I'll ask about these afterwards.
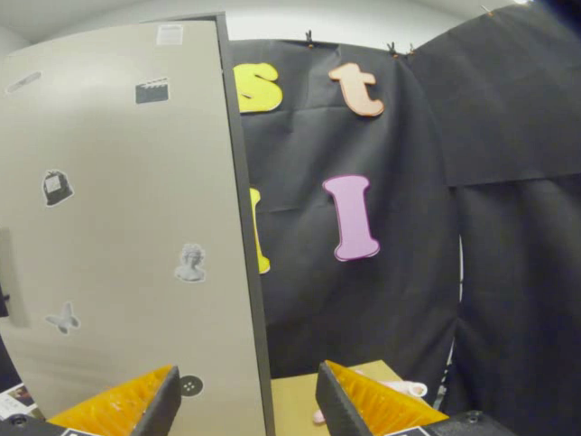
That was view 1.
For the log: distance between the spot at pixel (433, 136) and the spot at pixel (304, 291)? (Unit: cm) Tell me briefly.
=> roughly 84.2 centimeters
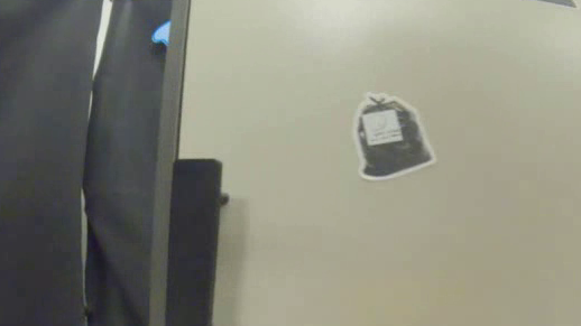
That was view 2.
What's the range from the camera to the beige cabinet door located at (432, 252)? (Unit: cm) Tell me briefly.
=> Somewhere near 18.3 centimeters.
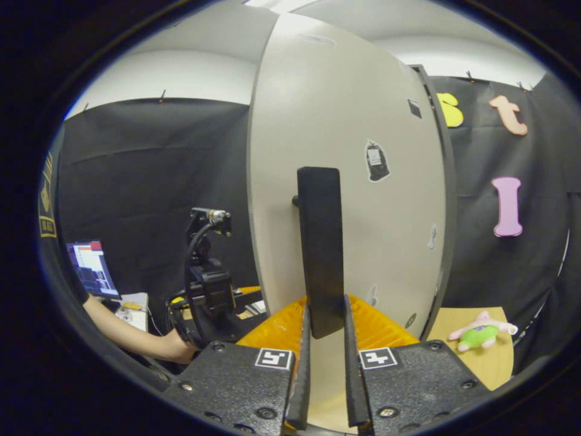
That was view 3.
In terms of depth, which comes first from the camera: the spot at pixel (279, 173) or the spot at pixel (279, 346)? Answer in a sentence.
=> The spot at pixel (279, 346) is closer to the camera.
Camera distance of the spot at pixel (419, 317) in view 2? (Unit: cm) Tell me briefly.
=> About 17.7 centimeters from the camera.
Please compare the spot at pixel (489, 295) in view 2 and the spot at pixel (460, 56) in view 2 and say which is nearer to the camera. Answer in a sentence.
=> It's the spot at pixel (489, 295) in view 2.
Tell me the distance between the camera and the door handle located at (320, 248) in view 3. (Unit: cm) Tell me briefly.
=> 11.8 centimeters, roughly.
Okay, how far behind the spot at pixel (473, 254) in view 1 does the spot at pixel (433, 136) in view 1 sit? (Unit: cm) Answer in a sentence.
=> My estimate is 15.1 centimeters.
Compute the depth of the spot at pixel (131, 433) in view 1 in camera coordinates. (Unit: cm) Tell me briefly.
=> 6.2 centimeters, roughly.
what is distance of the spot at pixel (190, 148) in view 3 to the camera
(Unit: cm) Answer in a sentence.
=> It's about 86.1 centimeters away.
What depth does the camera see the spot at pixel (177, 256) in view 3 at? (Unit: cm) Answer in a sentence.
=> It's 81.4 centimeters away.
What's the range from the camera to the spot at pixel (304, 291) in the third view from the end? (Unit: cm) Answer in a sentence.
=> That's 86.7 centimeters.
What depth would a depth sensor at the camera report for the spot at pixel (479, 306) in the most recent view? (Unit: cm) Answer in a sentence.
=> It's roughly 47.0 centimeters from the lens.
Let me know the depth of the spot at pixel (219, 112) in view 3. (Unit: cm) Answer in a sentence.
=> The depth is 94.3 centimeters.
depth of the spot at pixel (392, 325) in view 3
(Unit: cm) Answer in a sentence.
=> It's about 8.1 centimeters away.
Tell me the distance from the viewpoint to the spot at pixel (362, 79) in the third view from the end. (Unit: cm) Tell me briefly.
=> 106.7 centimeters, roughly.
